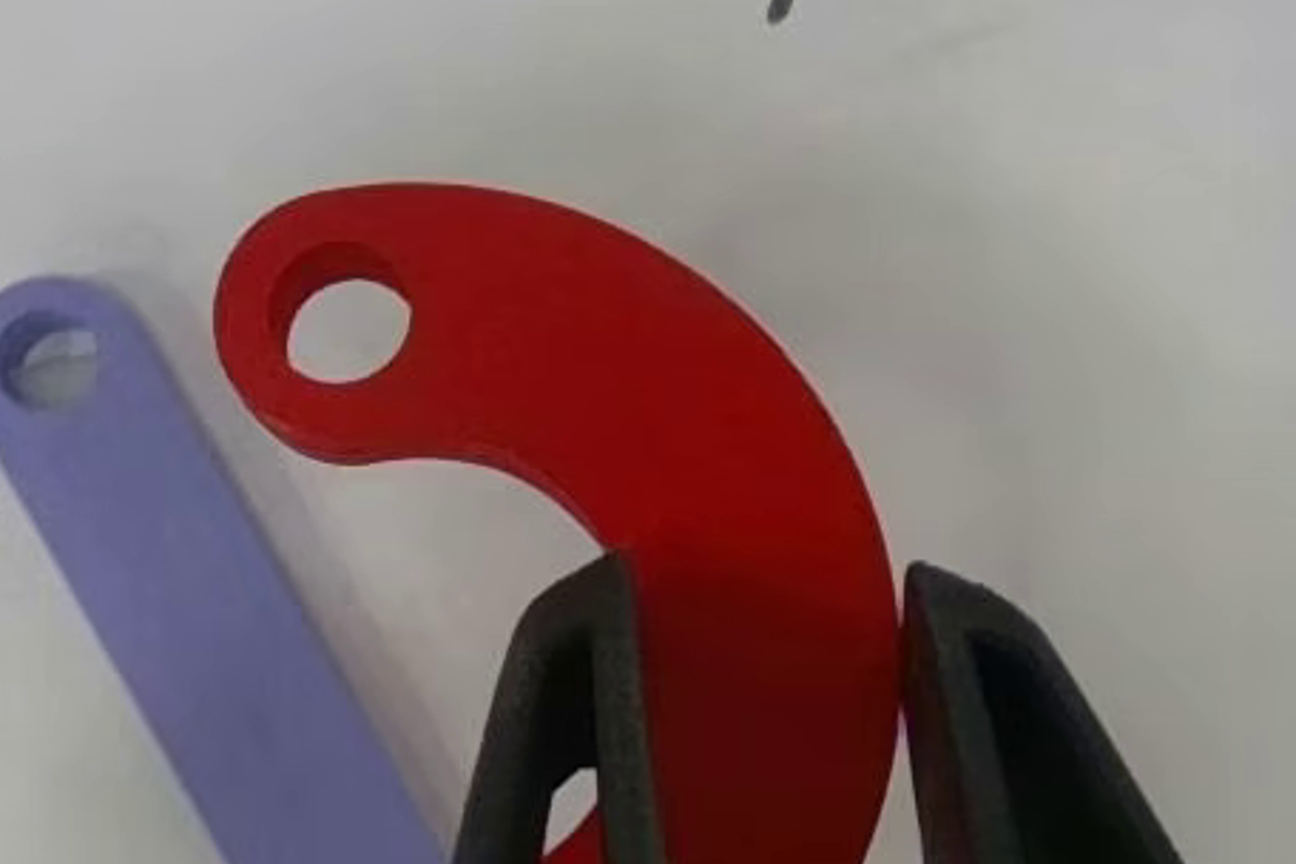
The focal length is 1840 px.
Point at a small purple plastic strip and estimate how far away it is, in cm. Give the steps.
Position in the image: (115, 467)
Edges: (114, 661), (282, 566)
Size in pixels = √((282 - 114)² + (661 - 566)²) = 193 px
True size ≈ 1.9 cm
Distance = focal length × true size / size in pixels = 1840 × 1.9 / 193 = 18.1 cm
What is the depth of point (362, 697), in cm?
18.4
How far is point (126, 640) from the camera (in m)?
0.177
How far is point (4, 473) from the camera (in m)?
0.187
